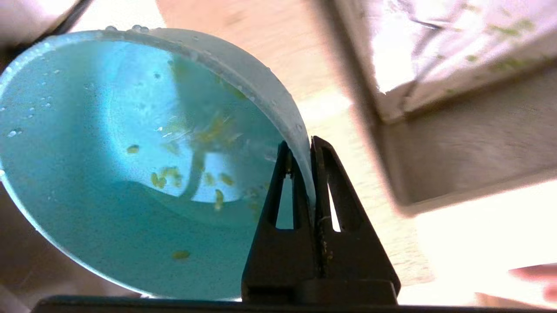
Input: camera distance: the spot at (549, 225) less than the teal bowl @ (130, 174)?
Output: No.
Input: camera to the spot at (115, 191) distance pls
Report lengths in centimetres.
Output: 15.3
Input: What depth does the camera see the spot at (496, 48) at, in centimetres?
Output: 37.6
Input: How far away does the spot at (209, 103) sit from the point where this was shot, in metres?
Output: 0.138
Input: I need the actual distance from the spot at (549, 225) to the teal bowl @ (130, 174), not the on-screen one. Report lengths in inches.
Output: 14.8
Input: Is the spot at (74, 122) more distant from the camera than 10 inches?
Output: No.
